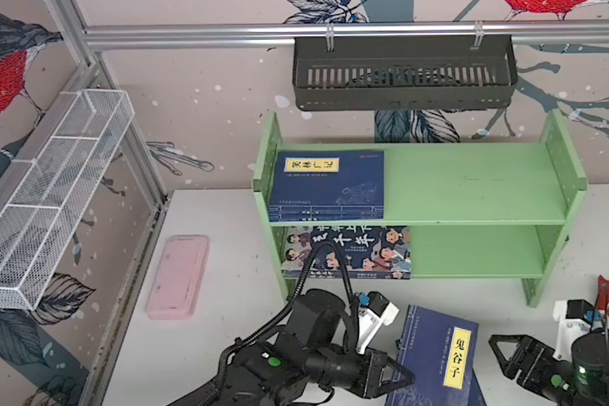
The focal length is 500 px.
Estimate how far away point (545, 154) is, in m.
0.913
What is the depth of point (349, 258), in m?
0.912
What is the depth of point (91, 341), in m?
1.002
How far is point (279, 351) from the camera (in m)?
0.654
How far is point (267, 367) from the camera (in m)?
0.606
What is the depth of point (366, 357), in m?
0.698
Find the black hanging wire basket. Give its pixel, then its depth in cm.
(347, 74), 107.7 cm
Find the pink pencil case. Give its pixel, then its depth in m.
(182, 262), 1.071 m
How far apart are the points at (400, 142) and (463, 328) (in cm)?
52.8
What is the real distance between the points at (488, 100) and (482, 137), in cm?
24.0
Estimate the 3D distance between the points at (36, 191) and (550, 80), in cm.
97.2
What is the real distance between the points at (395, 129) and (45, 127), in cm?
67.8
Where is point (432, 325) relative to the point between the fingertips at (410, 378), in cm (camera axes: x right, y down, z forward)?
3.4, -7.9, 0.9
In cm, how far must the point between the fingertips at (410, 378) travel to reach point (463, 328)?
11.7
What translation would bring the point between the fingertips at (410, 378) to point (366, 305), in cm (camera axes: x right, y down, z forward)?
-6.7, -11.6, -3.1
